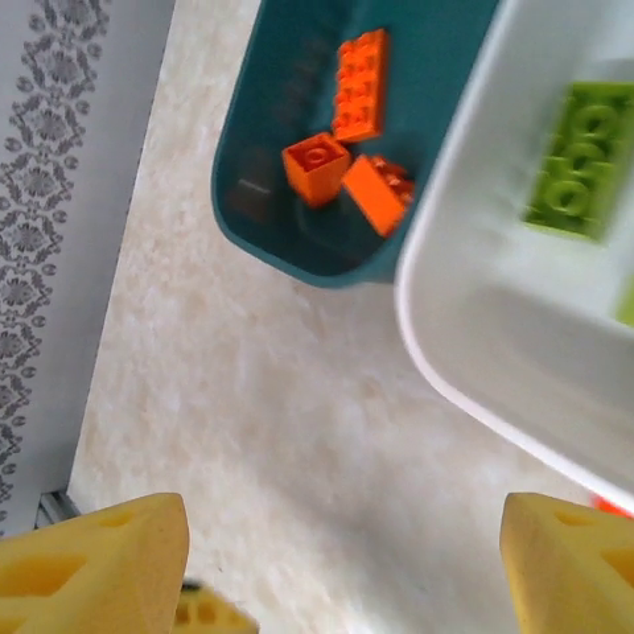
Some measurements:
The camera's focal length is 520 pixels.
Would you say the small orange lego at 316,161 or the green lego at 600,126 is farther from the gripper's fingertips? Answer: The small orange lego
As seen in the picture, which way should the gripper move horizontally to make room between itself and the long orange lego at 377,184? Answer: Left
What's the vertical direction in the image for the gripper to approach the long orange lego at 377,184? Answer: Up
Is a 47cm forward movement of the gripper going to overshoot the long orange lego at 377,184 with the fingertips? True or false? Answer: True
